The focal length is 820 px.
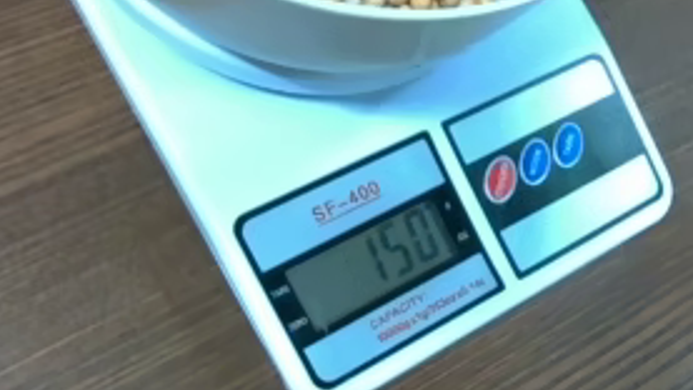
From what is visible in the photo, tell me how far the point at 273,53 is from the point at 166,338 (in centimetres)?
9.2

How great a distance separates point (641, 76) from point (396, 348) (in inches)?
5.92

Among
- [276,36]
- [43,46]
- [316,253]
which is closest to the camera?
[276,36]

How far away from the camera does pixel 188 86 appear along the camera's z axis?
24.3 cm

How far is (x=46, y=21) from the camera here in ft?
0.87

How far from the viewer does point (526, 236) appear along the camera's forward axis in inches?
10.18

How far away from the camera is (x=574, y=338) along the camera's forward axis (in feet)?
0.88

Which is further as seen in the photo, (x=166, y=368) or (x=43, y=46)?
(x=43, y=46)

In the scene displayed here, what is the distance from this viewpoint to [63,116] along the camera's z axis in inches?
10.15

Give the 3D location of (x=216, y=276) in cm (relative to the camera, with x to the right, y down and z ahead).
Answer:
(-3.8, 2.5, 25.1)

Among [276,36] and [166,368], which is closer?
[276,36]

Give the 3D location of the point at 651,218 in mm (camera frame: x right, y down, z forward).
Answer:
(106, 8, 273)

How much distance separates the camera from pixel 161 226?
253 millimetres

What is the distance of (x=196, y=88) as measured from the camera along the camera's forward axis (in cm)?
24.3

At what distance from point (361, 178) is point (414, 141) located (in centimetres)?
2.1

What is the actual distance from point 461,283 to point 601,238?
0.05 meters

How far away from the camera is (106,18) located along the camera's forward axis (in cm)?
24.6

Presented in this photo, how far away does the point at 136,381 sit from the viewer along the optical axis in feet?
0.78

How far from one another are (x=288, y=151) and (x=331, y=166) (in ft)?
0.04

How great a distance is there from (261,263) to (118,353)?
0.05 m

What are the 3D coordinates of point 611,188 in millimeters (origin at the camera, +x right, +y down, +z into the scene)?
(91, -2, 271)

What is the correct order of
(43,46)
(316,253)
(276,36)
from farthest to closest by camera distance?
(43,46) > (316,253) > (276,36)
